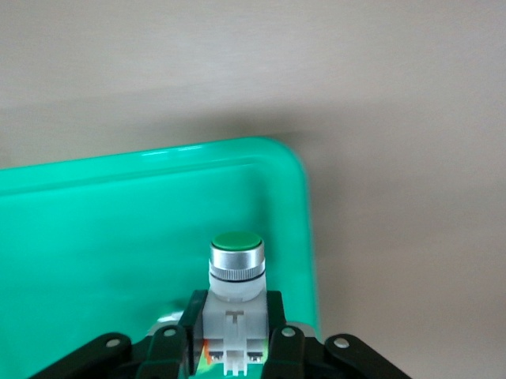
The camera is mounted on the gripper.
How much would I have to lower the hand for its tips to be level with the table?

~10.3 cm

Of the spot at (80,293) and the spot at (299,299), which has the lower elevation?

The spot at (80,293)

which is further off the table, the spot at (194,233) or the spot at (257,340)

The spot at (257,340)

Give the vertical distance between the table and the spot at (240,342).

~14.0 cm

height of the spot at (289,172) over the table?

~3.0 cm

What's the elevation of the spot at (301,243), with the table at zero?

~3.1 cm

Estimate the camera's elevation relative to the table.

~24.1 cm

